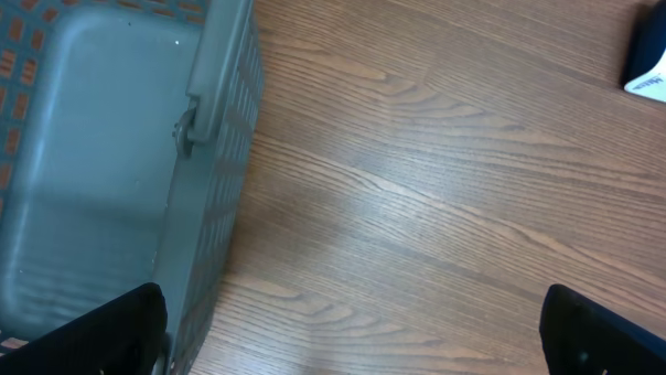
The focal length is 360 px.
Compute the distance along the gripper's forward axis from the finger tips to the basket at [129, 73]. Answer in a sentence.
Looking down the gripper's axis, the fingertips are behind the basket at [129, 73] by 14 in.
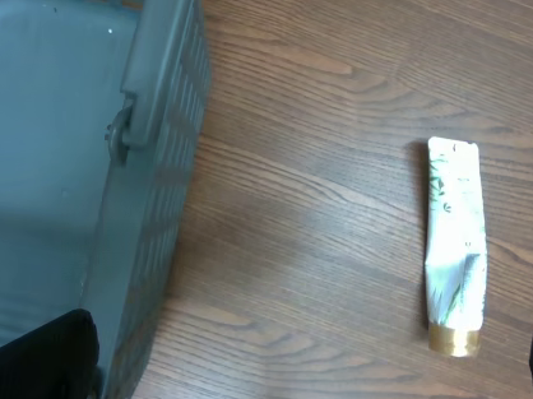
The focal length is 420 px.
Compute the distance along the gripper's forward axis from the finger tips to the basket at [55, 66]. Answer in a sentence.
Looking down the gripper's axis, the fingertips are behind the basket at [55, 66] by 14 in.
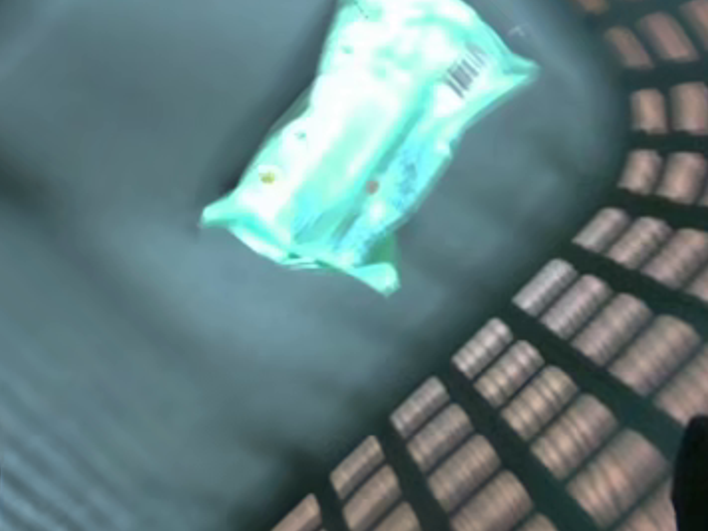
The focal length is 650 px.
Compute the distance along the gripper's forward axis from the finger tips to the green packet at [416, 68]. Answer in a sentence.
Looking down the gripper's axis, the fingertips are behind the green packet at [416, 68] by 7 in.
